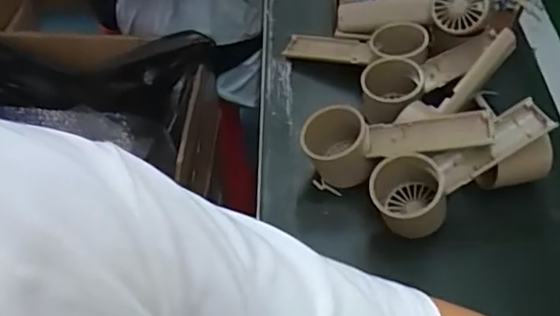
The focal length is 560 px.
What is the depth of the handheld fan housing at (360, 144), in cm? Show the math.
Opposite edges: (313, 166), (487, 111)
Real size ~ 15.9 cm
Size in the image = sqrt((487 - 313)**2 + (166 - 111)**2) = 182 px
Depth = focal length * real size / size in the image = 560 * 15.9 / 182 = 48.9 cm
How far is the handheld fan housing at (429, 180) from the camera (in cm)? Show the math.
Opposite edges: (384, 222), (530, 97)
Real size ~ 16.1 cm
Size in the image = sqrt((530 - 384)**2 + (222 - 97)**2) = 192 px
Depth = focal length * real size / size in the image = 560 * 16.1 / 192 = 47.0 cm
